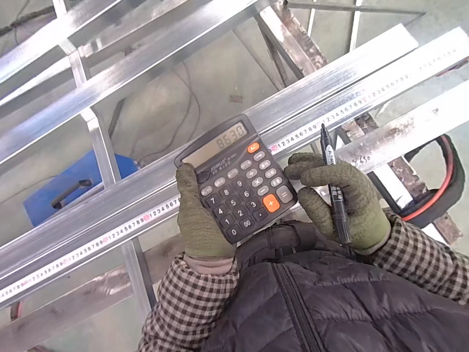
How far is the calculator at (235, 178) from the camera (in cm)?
30.2
